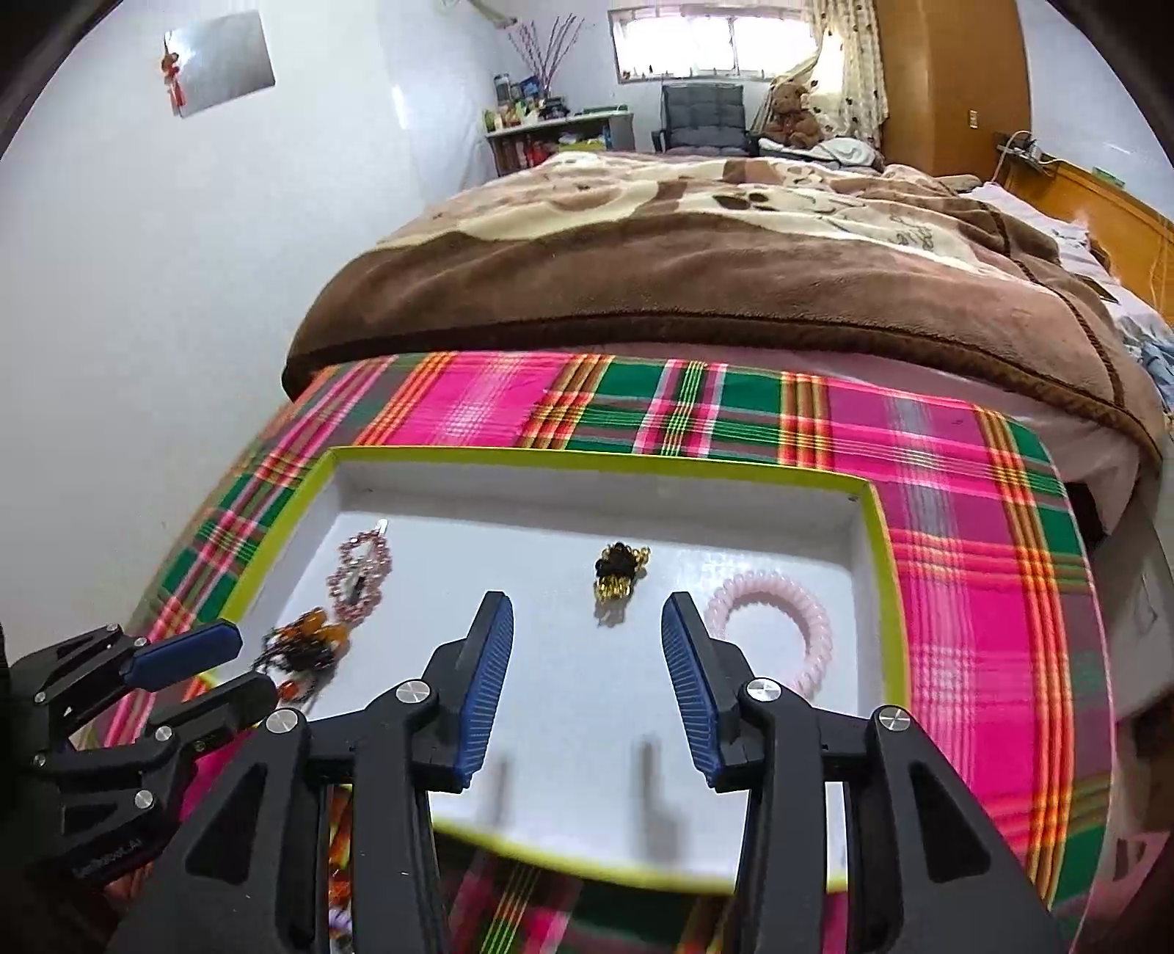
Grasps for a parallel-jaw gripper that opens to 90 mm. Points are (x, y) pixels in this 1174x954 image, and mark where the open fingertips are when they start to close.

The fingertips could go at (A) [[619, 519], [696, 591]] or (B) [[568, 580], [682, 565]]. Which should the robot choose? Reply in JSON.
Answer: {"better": "B", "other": "blocked"}

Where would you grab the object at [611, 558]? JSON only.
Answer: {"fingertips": [[574, 586], [677, 570]]}

